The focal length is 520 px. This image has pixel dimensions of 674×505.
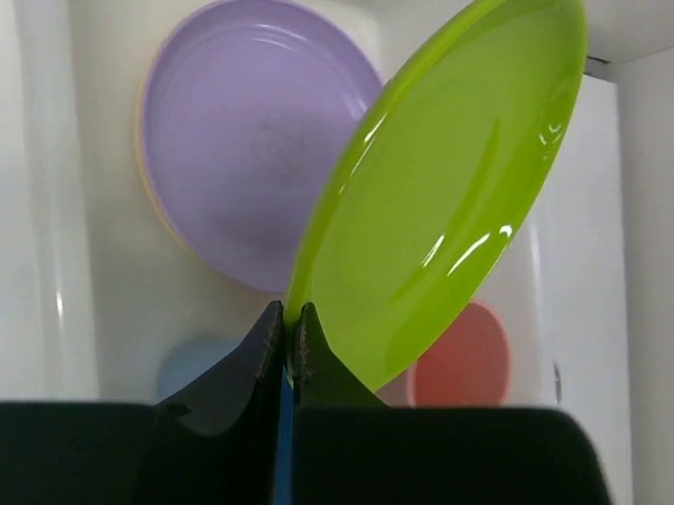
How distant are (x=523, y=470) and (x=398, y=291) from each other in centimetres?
17.7

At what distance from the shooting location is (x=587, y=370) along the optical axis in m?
0.624

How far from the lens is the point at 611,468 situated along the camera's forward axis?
648 mm

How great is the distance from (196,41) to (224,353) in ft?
0.675

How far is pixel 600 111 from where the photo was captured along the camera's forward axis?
2.188 feet

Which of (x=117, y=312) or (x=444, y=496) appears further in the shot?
(x=117, y=312)

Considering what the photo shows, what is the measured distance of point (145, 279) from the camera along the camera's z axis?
326mm

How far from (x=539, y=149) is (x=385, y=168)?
0.092 meters

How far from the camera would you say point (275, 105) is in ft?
1.204

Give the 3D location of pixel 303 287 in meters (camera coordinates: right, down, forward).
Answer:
(-0.009, 0.009, 0.132)

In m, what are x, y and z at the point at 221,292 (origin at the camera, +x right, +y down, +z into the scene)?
(-0.080, 0.028, 0.355)

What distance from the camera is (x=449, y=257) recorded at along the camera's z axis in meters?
0.225

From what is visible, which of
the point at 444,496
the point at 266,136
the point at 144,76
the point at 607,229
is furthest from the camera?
the point at 607,229

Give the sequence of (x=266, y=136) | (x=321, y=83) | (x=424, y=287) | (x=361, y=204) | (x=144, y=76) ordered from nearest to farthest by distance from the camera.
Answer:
(x=361, y=204) → (x=424, y=287) → (x=144, y=76) → (x=266, y=136) → (x=321, y=83)

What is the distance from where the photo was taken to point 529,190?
228 millimetres

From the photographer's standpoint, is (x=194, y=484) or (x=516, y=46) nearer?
(x=194, y=484)

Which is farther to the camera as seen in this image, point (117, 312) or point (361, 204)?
point (117, 312)

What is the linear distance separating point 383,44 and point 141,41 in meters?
0.201

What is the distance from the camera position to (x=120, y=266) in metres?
0.317

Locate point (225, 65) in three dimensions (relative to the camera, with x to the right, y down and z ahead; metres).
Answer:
(-0.075, -0.126, 0.342)

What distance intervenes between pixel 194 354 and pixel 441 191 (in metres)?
0.216

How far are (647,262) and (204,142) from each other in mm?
601

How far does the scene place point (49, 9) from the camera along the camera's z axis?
196mm
